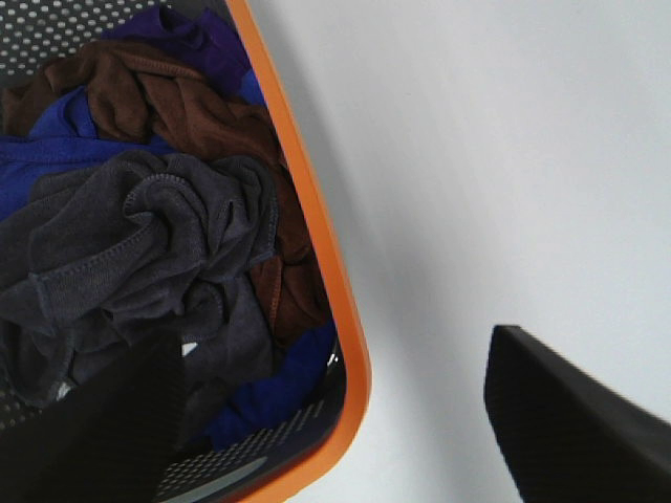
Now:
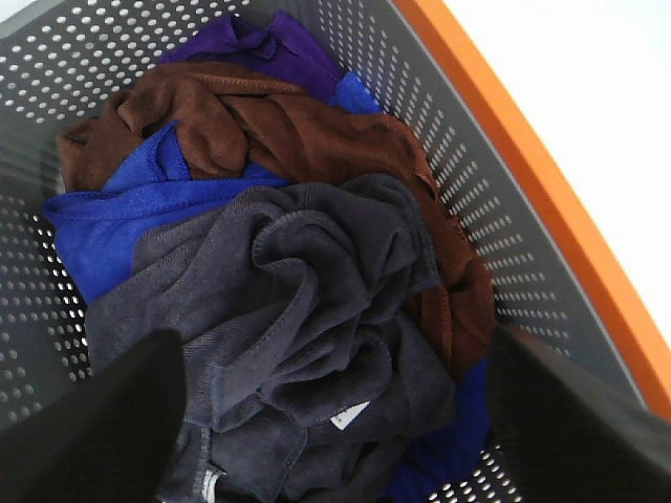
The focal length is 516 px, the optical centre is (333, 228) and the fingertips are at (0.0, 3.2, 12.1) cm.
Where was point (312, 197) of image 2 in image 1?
[180, 165]
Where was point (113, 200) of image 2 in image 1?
[27, 145]
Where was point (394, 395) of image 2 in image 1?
[219, 343]
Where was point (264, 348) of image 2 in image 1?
[88, 273]
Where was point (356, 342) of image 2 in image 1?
[198, 294]
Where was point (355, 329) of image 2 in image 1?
[192, 281]
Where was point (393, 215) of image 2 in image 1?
[230, 187]
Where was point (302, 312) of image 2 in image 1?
[135, 254]
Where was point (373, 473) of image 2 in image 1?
[196, 408]
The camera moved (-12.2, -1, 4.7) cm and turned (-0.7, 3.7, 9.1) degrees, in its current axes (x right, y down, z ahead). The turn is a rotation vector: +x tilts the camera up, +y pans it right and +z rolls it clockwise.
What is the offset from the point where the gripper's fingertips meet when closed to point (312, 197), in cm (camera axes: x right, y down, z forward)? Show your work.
Same point in image 1: (180, 165)
Lens distortion: small
Without the rotation = (180, 165) rotated by (0.7, -3.7, -9.1) degrees = (134, 185)
Shift in x = 134 - 312 = -178 px
Pixels from centre = 134 - 333 = -199 px
Depth = (focal length * move right - pixels from centre * move ahead) / shift = (516 * (-12.2) - (-199) * 4.7) / (-178) = (-6295.2 - (-935.3)) / (-178) = -5359.9 / (-178) = 30.1 cm
Right of the camera = (x - centre x) * depth / focal length = (312 - 333) * 30.1 / 516 = -1.2 cm
Down from the camera = (y - centre y) * depth / focal length = (197 - 228) * 30.1 / 516 = -1.8 cm
Offset = (right, down, depth) - fingertips = (-1.2, -1.8, 30.1) - (0.0, 3.2, 12.1) = (-1.2, -5.0, 18.0) cm
Between the fingers? no
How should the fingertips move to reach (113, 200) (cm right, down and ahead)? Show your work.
Same point in image 1: (27, 145)
Lens distortion: small
Without the rotation = (27, 145) rotated by (0.7, -3.7, -9.1) degrees = (-31, 189)
Shift in x = -31 - 113 = -144 px
Pixels from centre = -31 - 333 = -364 px
Depth = (focal length * move right - pixels from centre * move ahead) / shift = (516 * (-12.2) - (-364) * 4.7) / (-144) = (-6295.2 - (-1710.8)) / (-144) = -4584.4 / (-144) = 31.8 cm
Right of the camera = (x - centre x) * depth / focal length = (113 - 333) * 31.8 / 516 = -13.6 cm
Down from the camera = (y - centre y) * depth / focal length = (200 - 228) * 31.8 / 516 = -1.7 cm
Offset = (right, down, depth) - fingertips = (-13.6, -1.7, 31.8) - (0.0, 3.2, 12.1) = (-13.6, -4.9, 19.7) cm
Between the fingers? no
